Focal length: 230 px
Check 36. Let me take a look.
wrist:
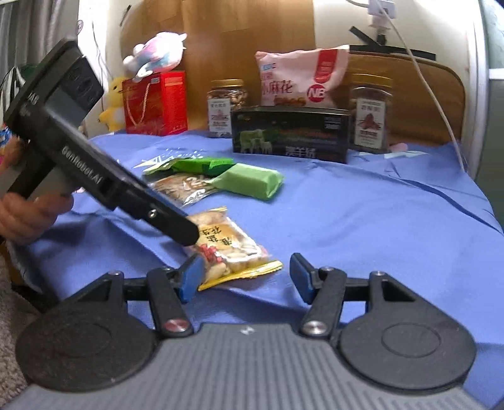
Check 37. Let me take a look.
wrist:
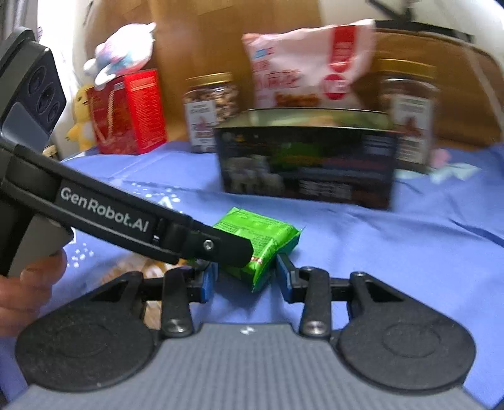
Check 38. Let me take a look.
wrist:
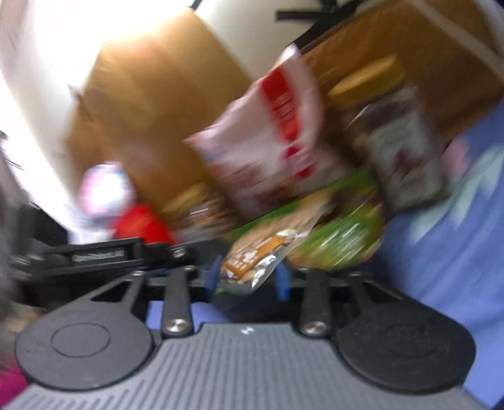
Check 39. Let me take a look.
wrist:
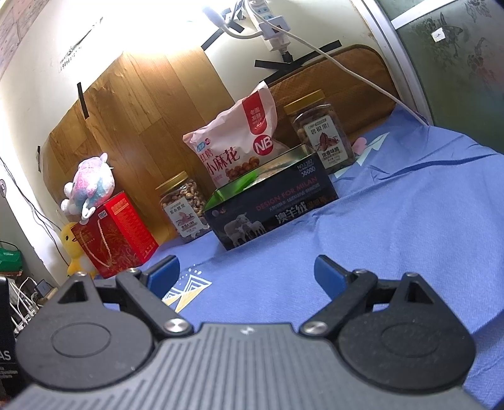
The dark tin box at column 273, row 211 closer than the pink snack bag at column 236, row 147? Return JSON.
{"estimate": true}
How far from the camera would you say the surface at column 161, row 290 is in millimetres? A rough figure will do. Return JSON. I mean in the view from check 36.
{"estimate_mm": 77}
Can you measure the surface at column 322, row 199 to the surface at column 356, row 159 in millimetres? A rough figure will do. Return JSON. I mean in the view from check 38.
{"estimate_mm": 68}
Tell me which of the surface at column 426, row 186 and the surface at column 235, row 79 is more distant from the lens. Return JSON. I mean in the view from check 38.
{"estimate": "surface at column 235, row 79"}
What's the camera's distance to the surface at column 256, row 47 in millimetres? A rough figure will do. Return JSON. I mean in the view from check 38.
{"estimate_mm": 296}
